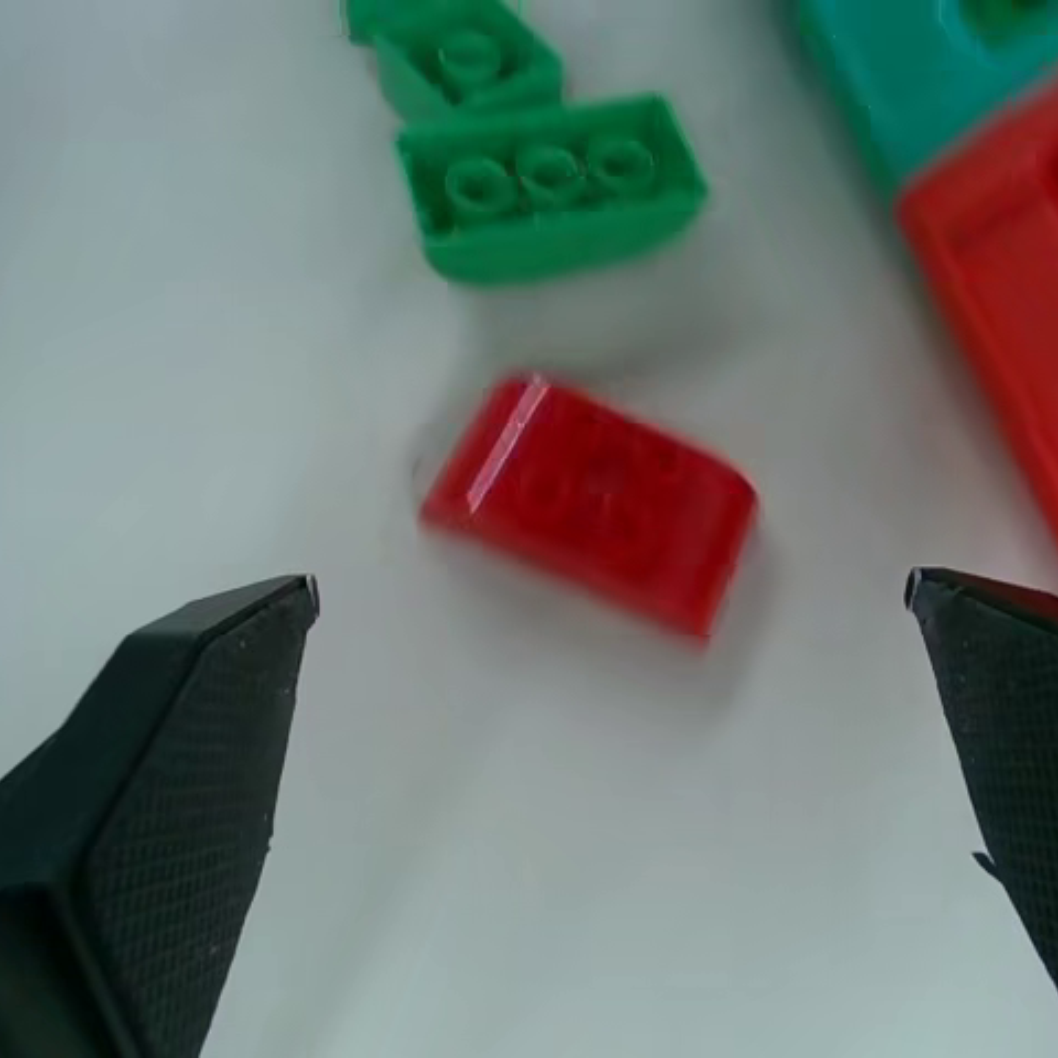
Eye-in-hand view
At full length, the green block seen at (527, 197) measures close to 61 millimeters.
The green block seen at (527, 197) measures 34 millimeters across.
